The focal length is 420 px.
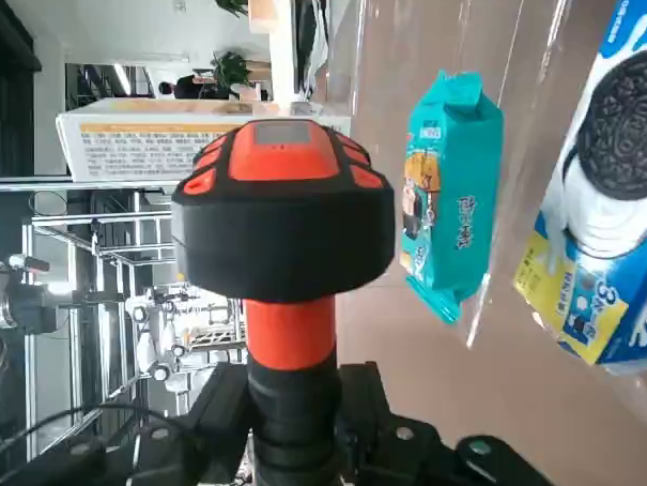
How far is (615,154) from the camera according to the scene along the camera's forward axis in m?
0.154

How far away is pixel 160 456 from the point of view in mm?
95

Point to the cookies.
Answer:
(197, 140)

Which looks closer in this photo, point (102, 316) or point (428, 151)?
point (428, 151)

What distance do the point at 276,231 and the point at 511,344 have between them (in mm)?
320

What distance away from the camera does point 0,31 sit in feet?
13.386

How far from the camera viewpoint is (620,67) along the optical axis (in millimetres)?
151

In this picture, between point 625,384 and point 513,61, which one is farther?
point 513,61

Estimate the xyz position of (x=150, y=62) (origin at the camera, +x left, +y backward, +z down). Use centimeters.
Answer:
(222.3, -531.9, -231.2)

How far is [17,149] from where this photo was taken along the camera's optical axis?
421.4cm

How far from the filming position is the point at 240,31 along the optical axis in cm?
522.0

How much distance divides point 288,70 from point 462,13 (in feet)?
3.227

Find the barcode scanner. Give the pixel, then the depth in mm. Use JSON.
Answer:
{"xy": [283, 221], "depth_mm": 83}

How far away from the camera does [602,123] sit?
15.9cm

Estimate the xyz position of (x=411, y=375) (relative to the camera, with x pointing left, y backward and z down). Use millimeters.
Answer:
(-115, -539, 174)

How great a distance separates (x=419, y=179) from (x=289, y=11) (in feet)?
3.918

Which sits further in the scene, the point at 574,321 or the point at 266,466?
the point at 574,321

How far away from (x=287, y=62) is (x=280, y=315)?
1313mm

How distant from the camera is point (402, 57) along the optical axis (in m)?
0.518
